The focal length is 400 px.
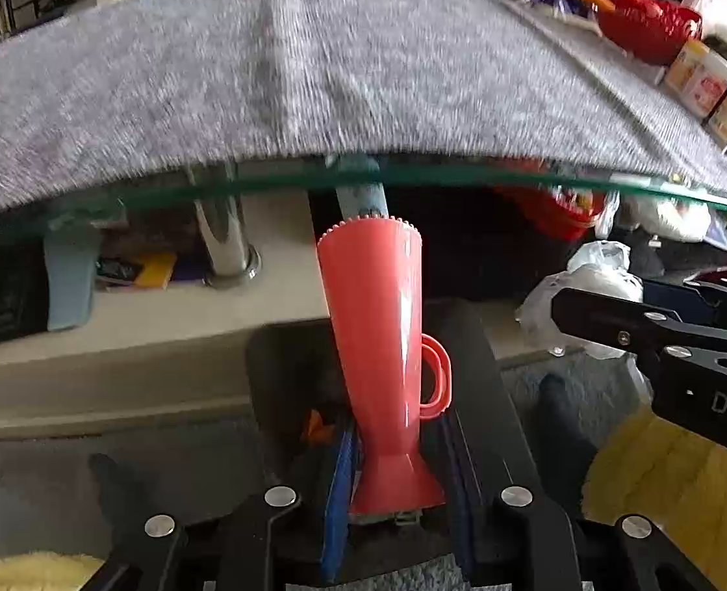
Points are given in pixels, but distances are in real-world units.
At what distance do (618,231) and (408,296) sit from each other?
19.15 inches

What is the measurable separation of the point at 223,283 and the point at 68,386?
20.7 centimetres

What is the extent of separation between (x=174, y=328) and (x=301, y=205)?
0.169 meters

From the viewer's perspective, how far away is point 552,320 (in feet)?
0.483

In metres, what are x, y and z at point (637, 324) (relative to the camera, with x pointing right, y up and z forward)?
(0.088, -0.008, 0.107)

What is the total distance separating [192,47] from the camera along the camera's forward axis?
0.236m

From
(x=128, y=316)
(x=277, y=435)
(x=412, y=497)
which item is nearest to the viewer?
(x=412, y=497)

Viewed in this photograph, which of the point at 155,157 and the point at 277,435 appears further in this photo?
the point at 277,435

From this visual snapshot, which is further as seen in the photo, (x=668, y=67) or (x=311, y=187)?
(x=668, y=67)

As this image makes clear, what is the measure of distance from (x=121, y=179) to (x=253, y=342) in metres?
0.165

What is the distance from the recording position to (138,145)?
0.168m

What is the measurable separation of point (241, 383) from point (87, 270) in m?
0.191

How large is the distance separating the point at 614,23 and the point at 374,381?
709 millimetres

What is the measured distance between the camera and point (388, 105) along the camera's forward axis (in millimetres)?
206

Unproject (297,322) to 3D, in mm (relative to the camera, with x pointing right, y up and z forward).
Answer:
(-52, -20, 309)

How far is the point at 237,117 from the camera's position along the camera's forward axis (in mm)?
186

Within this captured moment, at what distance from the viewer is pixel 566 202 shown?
1.284ft

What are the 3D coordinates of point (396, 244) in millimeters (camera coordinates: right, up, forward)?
(10, 16, 123)

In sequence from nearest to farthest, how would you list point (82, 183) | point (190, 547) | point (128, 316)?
1. point (190, 547)
2. point (82, 183)
3. point (128, 316)

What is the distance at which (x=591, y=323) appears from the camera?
0.417 ft

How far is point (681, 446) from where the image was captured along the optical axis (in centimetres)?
25.5

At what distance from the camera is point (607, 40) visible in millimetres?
478

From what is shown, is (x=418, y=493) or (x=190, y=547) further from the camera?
(x=418, y=493)
